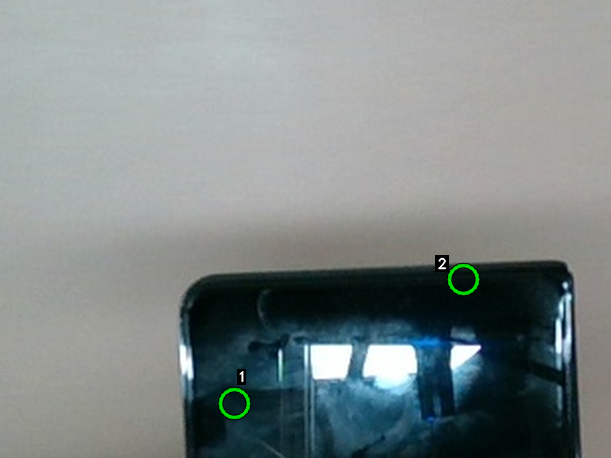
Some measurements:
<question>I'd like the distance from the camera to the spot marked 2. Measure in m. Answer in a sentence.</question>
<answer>Along the camera's viewing axis, the spot marked 2 is 0.134 m out.</answer>
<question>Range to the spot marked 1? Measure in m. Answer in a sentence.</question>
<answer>The range from the camera to the spot marked 1 is 0.140 m.</answer>
